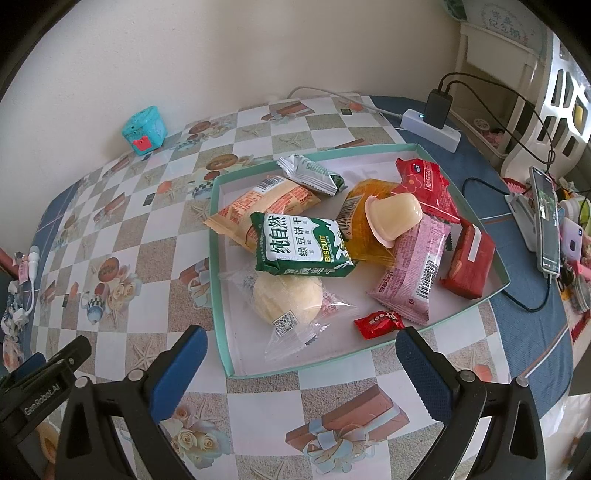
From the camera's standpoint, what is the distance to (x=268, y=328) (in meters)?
0.199

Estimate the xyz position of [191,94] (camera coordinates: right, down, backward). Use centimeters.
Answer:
(-23.8, -36.6, -36.0)

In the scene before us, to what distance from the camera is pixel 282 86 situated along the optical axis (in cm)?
39.3

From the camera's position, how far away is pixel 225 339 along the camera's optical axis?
7.25 inches

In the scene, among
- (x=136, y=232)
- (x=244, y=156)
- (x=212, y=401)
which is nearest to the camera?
(x=212, y=401)

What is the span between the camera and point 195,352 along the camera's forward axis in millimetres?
90

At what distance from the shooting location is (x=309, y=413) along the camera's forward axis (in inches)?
6.36

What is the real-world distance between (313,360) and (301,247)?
0.100m

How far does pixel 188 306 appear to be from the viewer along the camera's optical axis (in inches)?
8.52

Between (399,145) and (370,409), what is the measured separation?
1.059ft

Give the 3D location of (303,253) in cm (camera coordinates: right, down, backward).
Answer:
(0.3, -0.4, -15.5)

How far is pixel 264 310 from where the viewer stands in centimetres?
17.3

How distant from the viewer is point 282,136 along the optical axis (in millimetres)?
344

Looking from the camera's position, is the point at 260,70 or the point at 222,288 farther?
the point at 260,70

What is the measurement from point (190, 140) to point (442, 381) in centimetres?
51.2

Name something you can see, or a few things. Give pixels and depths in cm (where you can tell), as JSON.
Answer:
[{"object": "glossy jelly cup", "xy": [393, 215], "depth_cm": 16.6}, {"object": "shallow mint-rimmed cardboard tray", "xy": [477, 303], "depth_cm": 15.9}, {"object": "clear-bagged pale bun", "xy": [288, 299]}, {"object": "green biscuit pack", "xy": [301, 245], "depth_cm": 15.8}]

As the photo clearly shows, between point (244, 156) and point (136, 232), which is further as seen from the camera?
point (244, 156)

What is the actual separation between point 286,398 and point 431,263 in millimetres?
170
